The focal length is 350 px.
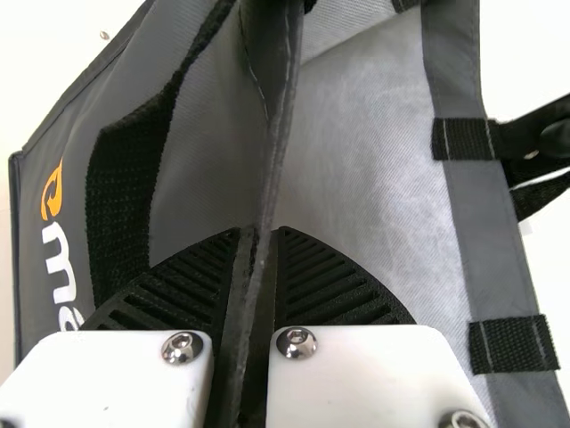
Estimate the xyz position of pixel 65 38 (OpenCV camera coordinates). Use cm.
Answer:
(-32.9, -26.1, 51.7)

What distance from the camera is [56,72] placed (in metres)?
0.493

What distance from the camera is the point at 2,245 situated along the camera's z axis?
0.392 metres

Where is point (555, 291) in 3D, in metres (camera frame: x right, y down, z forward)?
(0.293, 0.084, 0.376)

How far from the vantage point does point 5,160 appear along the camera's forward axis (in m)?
0.421

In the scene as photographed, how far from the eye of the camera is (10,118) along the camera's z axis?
438 mm

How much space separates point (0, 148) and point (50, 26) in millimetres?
215

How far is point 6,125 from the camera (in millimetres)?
434

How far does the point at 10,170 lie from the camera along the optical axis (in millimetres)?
404

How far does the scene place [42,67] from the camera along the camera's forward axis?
1.586ft

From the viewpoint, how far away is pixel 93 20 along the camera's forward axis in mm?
553

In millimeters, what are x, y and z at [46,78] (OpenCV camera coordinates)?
(-333, -188, 482)

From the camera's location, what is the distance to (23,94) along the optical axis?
1.500 feet
